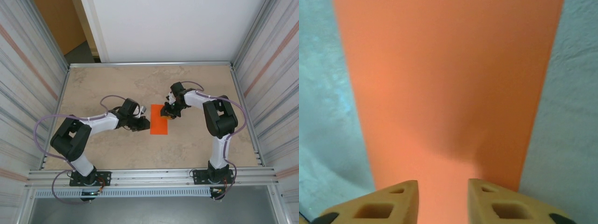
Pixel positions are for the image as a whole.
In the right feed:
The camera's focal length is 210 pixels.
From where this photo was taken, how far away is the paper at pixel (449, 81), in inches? Close to 3.3 in.
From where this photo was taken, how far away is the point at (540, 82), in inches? Close to 2.6 in.
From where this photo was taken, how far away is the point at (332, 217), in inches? Close to 2.4 in.
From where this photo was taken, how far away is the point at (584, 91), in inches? Close to 2.4 in.
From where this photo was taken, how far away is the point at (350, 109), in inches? Close to 5.3 in.
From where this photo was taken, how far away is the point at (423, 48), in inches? Close to 3.3 in.
